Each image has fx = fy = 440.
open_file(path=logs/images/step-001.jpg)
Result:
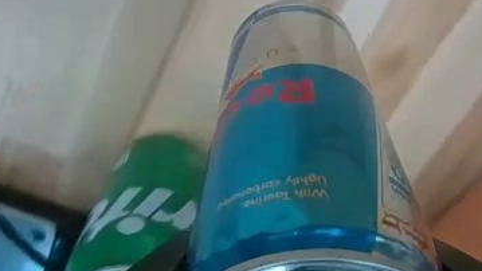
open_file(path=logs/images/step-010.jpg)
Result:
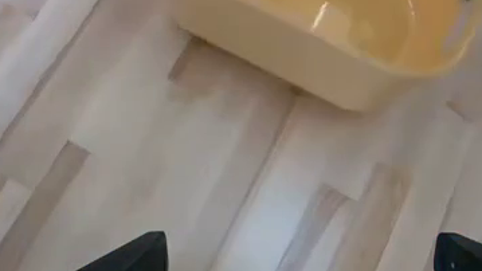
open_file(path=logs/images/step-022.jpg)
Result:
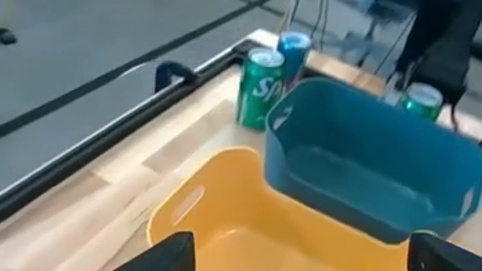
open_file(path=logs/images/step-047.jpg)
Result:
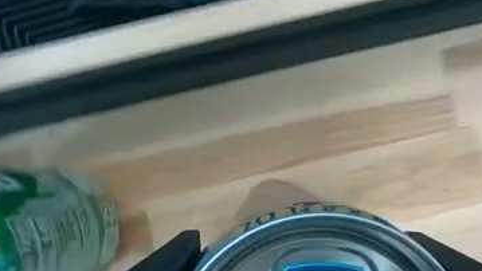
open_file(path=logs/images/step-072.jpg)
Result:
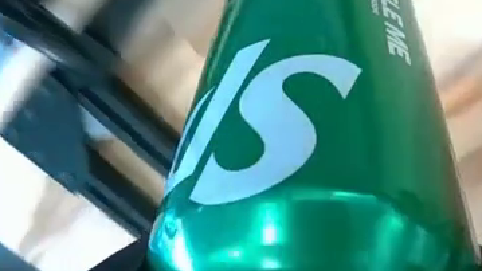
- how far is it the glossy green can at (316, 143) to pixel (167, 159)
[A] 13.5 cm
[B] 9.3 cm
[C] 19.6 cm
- C
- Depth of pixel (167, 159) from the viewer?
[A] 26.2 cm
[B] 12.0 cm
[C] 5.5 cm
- A
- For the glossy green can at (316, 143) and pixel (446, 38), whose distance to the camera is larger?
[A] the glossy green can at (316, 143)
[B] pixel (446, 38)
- B
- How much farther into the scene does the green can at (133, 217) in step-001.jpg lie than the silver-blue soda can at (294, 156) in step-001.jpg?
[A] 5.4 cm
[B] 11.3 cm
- B
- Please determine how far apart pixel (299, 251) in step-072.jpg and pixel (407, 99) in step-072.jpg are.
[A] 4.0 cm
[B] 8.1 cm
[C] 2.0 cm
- A
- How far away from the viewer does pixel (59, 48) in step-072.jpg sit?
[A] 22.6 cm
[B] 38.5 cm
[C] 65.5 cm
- A
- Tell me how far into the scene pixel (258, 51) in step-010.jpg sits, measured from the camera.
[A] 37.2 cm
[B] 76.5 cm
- A
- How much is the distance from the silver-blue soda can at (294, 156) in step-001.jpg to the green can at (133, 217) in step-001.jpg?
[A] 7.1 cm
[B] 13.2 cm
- B
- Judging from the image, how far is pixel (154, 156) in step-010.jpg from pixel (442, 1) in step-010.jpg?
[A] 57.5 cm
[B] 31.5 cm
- B
